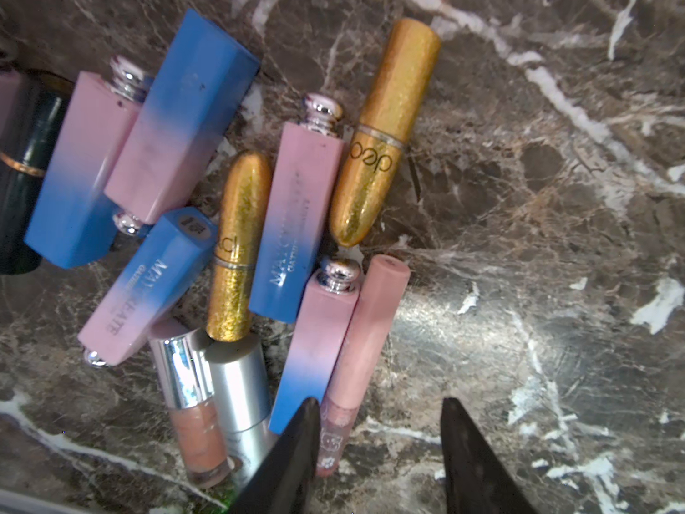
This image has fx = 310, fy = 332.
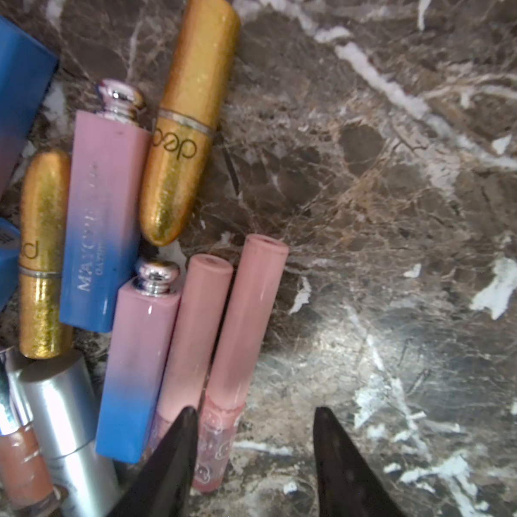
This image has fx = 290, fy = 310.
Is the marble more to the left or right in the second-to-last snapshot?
right
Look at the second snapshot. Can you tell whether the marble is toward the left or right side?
right
